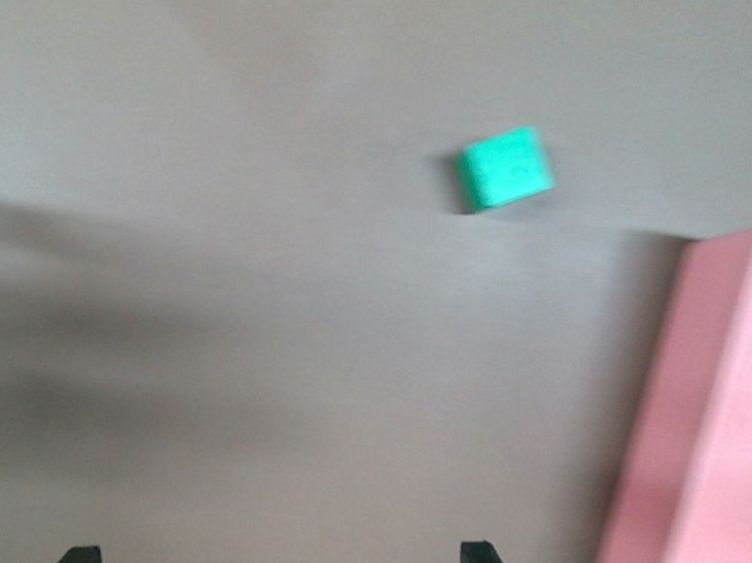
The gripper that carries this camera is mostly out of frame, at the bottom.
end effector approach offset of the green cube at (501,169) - 30.3 centimetres
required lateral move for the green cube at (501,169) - right
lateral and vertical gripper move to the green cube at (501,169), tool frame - right: 14.6 centimetres, up: 14.7 centimetres
